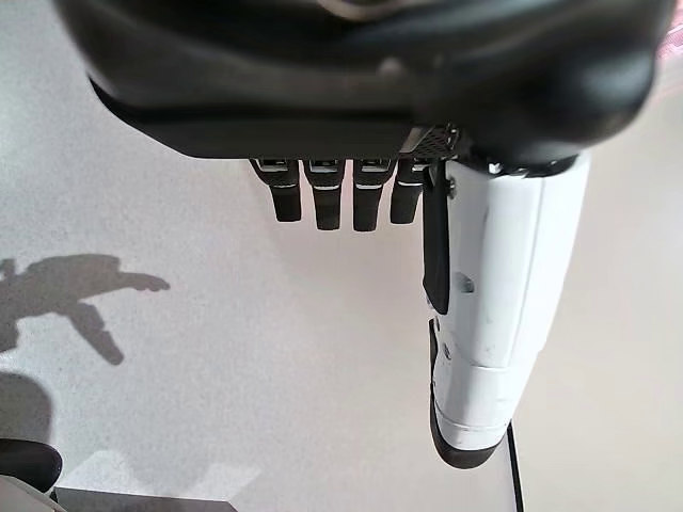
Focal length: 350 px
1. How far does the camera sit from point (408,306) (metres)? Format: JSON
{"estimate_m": 1.17}
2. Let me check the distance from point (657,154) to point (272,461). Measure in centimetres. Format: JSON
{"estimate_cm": 168}
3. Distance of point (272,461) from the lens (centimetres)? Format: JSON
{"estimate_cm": 68}
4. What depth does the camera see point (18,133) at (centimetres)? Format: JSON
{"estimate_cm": 51}
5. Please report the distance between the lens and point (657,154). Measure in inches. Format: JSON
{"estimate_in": 52}
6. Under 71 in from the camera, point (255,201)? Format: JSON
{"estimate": true}
